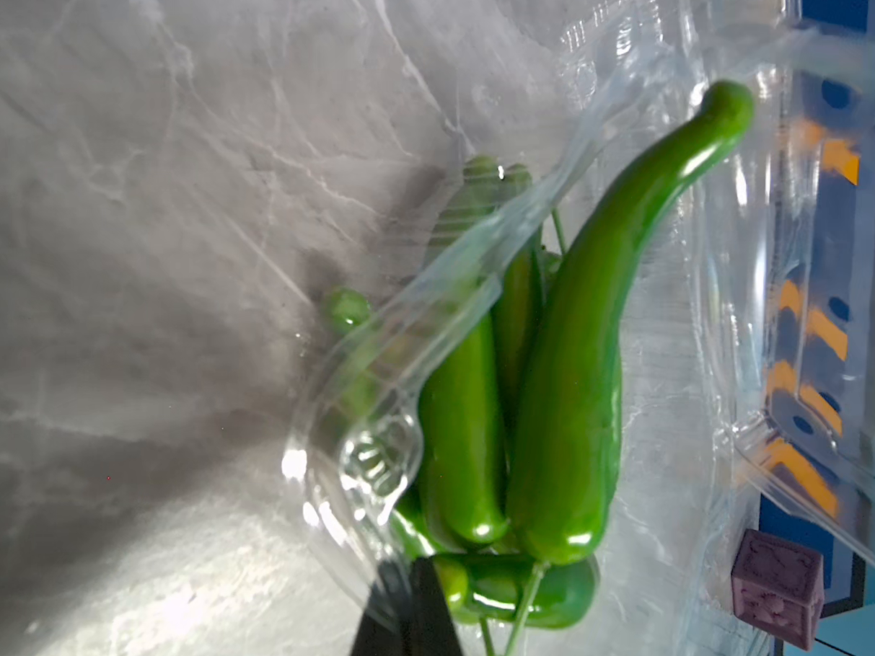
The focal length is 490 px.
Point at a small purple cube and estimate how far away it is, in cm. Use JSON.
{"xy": [777, 574], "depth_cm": 41.4}
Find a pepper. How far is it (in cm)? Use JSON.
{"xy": [570, 420], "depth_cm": 11.6}
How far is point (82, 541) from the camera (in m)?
0.092
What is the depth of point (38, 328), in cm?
8.5
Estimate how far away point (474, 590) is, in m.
0.116
